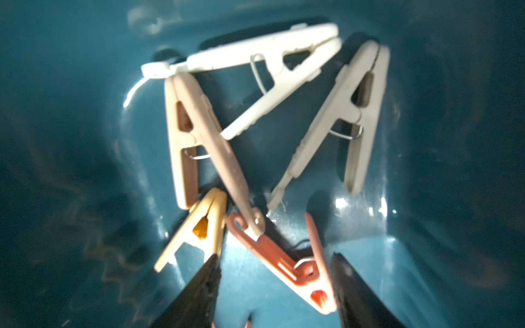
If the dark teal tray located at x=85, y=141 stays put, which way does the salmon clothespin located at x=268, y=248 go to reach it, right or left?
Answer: left
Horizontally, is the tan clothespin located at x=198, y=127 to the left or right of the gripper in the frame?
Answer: left
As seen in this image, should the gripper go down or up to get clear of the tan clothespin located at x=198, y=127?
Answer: down
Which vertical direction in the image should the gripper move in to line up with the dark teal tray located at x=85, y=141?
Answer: up
